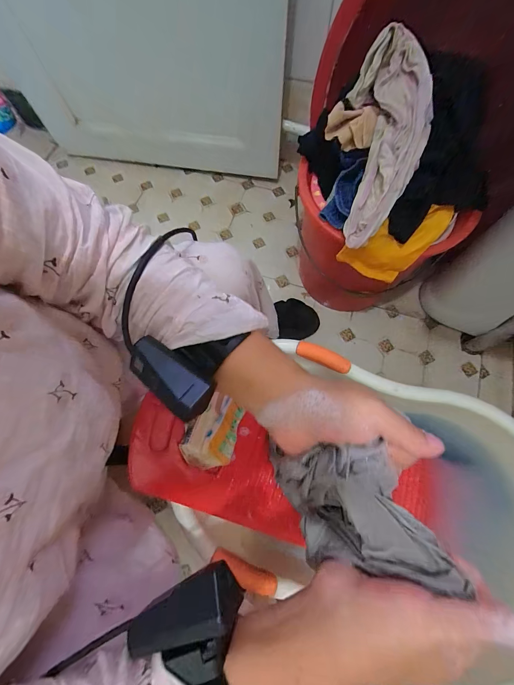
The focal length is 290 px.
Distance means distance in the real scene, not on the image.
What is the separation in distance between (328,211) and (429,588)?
48.1 cm

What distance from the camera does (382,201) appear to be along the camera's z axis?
0.401 m

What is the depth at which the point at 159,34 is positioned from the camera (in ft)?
1.014

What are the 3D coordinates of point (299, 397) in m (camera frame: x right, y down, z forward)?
(0.031, 0.040, 0.210)

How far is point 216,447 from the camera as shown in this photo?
39.0cm

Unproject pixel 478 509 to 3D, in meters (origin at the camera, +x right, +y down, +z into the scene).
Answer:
(0.378, 0.285, 0.493)

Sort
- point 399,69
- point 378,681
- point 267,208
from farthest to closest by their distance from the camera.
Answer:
point 267,208, point 399,69, point 378,681

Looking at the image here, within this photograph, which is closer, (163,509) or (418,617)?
(418,617)

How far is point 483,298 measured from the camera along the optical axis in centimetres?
68.3

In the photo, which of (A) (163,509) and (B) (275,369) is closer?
(B) (275,369)

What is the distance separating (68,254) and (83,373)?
9.5 cm

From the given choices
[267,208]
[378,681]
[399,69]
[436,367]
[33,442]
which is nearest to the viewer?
[378,681]

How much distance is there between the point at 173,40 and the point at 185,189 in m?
0.587

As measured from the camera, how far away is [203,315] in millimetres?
222

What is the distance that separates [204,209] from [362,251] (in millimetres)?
597

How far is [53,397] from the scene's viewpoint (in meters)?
0.209

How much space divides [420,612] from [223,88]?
76.4 cm

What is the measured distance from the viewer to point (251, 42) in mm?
407

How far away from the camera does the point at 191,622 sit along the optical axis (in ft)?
0.557

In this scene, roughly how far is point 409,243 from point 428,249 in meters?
0.037

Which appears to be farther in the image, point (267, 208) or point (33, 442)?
point (267, 208)

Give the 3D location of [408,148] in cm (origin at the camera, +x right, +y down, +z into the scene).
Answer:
(20.1, -25.7, 38.2)

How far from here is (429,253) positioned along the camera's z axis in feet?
1.560
